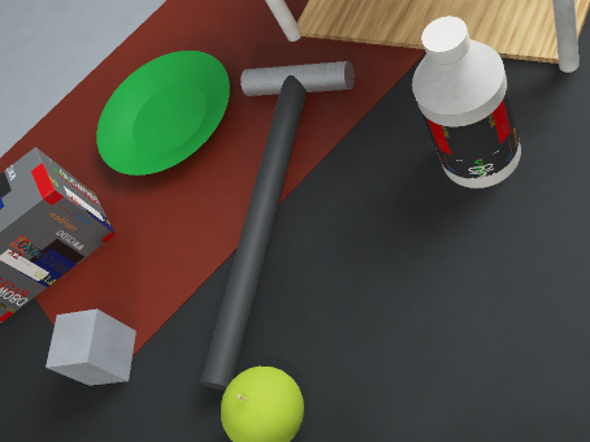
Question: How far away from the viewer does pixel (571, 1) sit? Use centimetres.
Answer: 49.8

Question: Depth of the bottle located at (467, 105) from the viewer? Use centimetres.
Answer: 46.0

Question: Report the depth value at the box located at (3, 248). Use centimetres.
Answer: 62.1

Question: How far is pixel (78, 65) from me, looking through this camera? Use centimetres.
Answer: 217.6

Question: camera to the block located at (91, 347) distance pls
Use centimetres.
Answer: 55.5

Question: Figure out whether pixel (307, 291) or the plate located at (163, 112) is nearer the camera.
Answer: pixel (307, 291)

